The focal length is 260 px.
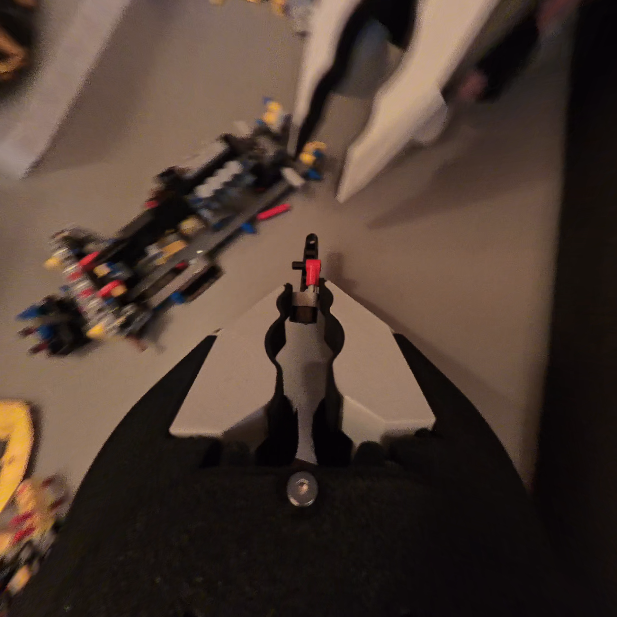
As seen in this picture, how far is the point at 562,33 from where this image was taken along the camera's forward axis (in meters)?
0.200

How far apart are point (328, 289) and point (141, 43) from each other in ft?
1.194

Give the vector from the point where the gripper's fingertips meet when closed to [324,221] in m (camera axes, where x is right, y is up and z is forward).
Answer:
(0.012, 0.050, 0.039)

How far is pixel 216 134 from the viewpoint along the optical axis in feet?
0.748

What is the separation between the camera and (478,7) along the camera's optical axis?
3.71 inches

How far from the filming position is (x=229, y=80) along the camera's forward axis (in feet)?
0.795

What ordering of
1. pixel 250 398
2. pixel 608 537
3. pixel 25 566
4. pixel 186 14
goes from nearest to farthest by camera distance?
pixel 250 398 → pixel 608 537 → pixel 25 566 → pixel 186 14

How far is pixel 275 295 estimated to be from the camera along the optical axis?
4.67 inches

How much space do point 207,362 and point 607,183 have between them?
235mm

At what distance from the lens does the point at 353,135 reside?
20.7 centimetres

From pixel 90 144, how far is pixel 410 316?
0.330 metres

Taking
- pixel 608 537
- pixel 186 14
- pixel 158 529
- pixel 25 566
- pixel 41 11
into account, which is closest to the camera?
pixel 158 529

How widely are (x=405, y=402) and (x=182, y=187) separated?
178mm

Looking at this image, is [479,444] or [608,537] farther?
[608,537]

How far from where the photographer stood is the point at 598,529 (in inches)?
4.40

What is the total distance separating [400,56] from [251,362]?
277mm

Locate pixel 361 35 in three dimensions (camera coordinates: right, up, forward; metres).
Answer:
(0.027, 0.140, 0.133)

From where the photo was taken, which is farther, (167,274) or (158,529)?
(167,274)

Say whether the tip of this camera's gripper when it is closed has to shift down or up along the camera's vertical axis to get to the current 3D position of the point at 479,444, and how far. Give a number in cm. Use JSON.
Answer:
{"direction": "down", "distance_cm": 4.6}

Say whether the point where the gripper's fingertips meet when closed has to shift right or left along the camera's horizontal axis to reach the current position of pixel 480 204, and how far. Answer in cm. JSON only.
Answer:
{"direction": "right", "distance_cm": 11.7}

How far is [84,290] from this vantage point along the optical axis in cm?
17.4

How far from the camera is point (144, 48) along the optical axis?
10.75 inches

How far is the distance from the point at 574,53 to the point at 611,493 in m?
0.290

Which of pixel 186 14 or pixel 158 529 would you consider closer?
pixel 158 529

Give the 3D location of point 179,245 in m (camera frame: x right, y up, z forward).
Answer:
(-0.096, 0.047, 0.193)

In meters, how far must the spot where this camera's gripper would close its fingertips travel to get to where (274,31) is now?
0.273

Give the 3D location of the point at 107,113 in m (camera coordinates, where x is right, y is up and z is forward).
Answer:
(-0.199, 0.194, 0.257)
